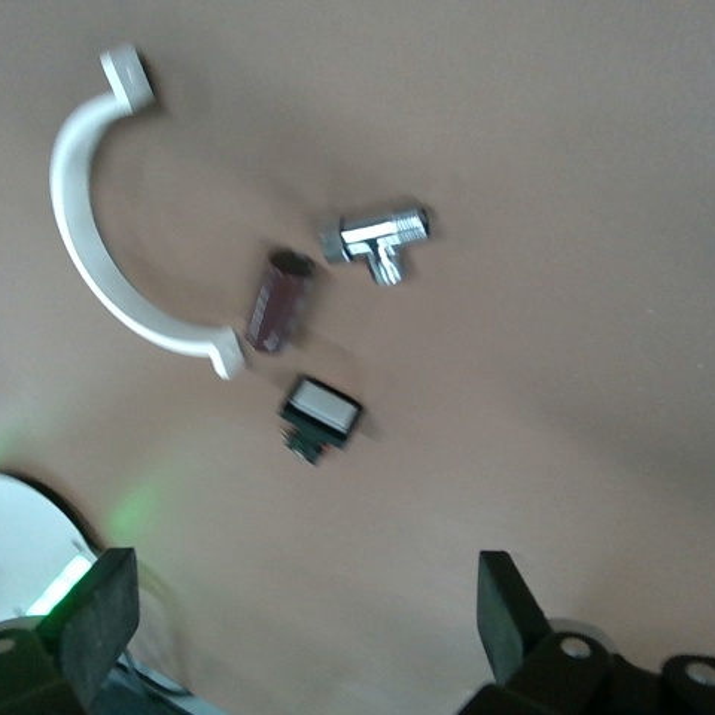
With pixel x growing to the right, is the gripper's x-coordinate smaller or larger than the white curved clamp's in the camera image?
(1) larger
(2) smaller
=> 1
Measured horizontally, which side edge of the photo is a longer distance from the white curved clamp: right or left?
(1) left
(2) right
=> 2
